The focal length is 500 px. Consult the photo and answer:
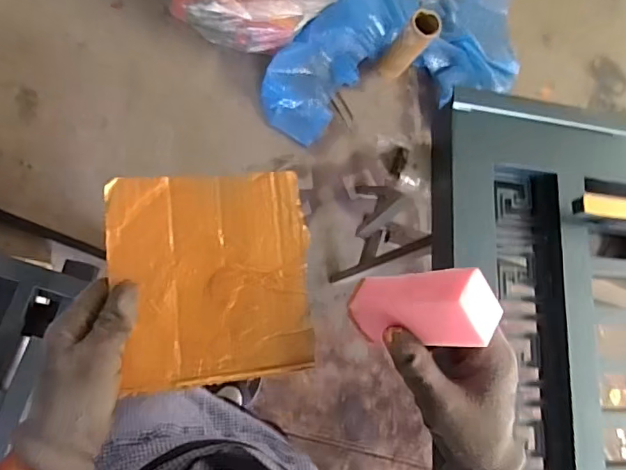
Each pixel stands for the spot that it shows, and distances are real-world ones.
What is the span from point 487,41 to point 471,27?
3.06 inches

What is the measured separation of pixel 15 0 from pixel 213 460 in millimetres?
1570

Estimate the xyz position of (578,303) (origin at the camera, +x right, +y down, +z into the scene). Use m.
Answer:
(0.412, 0.107, 0.771)

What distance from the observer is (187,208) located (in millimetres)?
391

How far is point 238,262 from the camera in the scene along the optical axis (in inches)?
15.47

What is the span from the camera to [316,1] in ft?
4.69

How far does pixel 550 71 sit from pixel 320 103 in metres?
1.11

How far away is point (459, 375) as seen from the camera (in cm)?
32.5

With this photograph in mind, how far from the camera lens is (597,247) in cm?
89.3

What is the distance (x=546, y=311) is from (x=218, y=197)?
2.063 feet

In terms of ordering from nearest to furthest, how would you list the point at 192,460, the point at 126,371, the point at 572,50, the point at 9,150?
the point at 126,371, the point at 192,460, the point at 9,150, the point at 572,50

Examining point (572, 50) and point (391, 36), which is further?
point (572, 50)

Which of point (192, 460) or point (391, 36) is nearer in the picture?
point (192, 460)

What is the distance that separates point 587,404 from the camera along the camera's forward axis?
0.73m

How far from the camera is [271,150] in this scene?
4.928ft

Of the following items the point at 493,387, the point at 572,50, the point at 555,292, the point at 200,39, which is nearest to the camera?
the point at 493,387

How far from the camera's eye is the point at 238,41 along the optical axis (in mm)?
1518

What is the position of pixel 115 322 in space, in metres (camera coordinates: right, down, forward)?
(-0.137, 0.060, 0.343)

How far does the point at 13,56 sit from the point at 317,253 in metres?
1.04

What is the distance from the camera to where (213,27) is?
1.47 m

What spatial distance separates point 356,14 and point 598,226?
3.548 feet

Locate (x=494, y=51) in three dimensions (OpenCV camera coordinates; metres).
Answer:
(0.658, -0.667, 1.803)

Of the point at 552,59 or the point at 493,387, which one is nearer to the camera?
the point at 493,387
